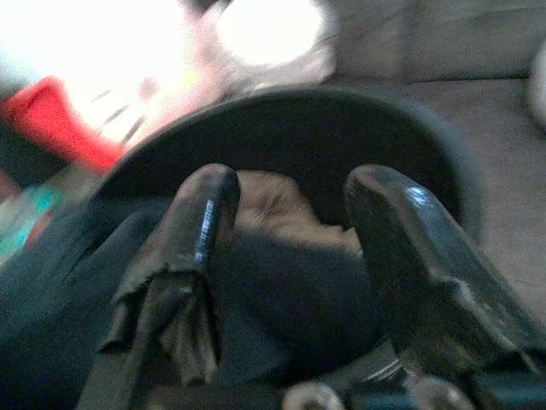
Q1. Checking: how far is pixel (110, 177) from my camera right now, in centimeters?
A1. 32.5 cm

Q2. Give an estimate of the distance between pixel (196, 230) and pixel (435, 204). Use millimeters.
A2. 48 mm

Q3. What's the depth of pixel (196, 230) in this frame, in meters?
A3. 0.066 m

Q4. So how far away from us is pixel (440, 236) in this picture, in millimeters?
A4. 63 mm

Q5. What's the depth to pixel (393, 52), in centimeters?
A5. 90.2 cm

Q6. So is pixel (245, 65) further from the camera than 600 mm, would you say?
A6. yes

